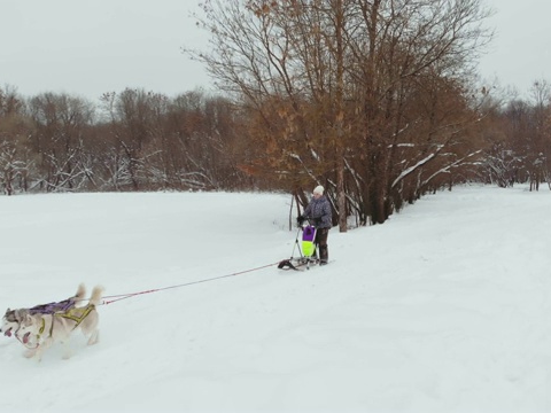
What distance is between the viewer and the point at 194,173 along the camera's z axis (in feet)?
196

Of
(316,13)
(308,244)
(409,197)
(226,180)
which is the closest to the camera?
(308,244)

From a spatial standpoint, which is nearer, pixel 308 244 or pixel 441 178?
pixel 308 244

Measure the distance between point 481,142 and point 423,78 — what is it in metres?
13.4

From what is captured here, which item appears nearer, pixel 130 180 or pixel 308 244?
pixel 308 244

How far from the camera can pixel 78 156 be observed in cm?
6484

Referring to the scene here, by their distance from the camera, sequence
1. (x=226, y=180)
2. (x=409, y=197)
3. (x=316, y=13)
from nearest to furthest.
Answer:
(x=316, y=13)
(x=409, y=197)
(x=226, y=180)

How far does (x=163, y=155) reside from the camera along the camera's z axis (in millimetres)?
61006

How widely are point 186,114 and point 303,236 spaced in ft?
199

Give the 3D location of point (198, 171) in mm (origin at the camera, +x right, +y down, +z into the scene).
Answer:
(-11368, -5204, 60704)

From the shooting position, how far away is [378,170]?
18947mm

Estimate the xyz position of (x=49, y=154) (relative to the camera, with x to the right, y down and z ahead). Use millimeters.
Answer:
(-32166, -7503, 60486)

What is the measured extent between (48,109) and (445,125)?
2478 inches

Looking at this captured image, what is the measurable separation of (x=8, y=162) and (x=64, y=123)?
20.0m

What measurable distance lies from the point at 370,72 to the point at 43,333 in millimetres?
14732

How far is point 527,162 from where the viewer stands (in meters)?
51.3

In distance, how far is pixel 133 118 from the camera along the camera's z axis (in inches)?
2659

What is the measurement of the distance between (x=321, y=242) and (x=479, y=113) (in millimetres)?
15732

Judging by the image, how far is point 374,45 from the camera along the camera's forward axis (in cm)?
1706

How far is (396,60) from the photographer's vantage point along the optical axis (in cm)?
1753

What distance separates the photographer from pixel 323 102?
51.1ft

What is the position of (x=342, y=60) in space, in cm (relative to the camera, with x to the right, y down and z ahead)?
(281, -609, 1651)
